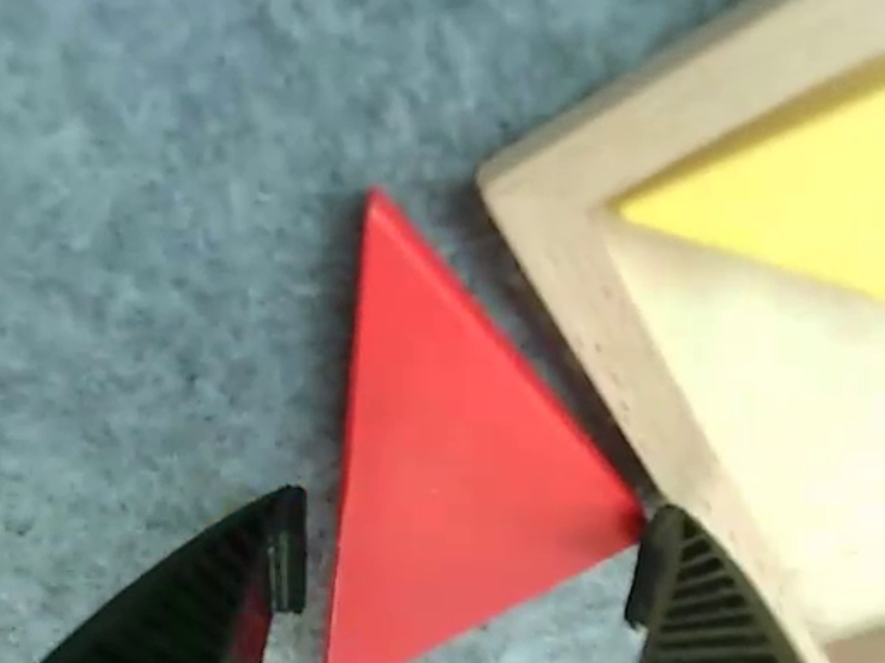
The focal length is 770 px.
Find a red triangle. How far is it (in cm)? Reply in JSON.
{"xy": [482, 498], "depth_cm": 11.0}
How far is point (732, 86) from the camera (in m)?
0.083
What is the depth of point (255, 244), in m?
0.103
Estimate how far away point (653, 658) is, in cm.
8.8
